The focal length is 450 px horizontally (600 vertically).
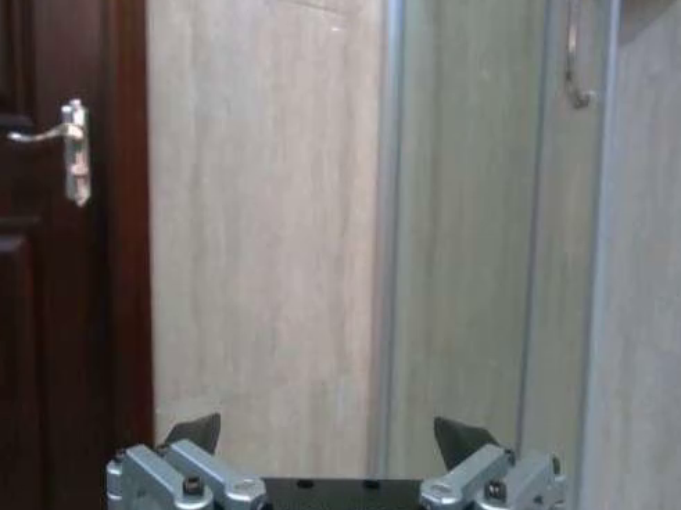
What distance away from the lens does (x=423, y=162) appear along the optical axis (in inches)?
37.02

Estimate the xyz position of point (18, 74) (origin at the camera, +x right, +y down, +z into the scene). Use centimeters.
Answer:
(-56.1, -23.7, 74.9)

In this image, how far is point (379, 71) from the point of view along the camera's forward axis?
1002mm

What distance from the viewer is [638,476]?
1.289 metres

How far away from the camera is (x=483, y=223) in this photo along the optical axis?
80.7 cm

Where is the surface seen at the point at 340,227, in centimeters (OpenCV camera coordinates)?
(-0.3, -4.2, 96.4)

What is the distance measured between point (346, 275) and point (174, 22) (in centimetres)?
49.4

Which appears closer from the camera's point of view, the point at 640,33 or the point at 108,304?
the point at 108,304

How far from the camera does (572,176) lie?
68.7 centimetres

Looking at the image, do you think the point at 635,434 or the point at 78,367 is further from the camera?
the point at 635,434

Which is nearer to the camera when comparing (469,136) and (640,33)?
(469,136)

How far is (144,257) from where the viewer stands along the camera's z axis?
76.4 centimetres

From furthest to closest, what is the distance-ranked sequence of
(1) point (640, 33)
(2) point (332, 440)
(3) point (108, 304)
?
(1) point (640, 33) > (2) point (332, 440) > (3) point (108, 304)

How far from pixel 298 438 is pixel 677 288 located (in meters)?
1.049

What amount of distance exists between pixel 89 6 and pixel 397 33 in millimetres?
608

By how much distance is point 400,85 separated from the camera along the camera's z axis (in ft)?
3.242

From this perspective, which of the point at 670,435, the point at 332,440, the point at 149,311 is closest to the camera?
the point at 149,311

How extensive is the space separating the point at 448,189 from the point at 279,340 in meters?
0.398

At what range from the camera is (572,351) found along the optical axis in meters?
0.684

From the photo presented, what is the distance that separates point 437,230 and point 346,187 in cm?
20.3

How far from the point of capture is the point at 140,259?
0.763 m

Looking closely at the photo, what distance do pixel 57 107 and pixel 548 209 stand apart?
83.7 cm

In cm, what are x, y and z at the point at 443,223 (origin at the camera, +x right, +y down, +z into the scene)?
(19.6, -4.4, 89.2)
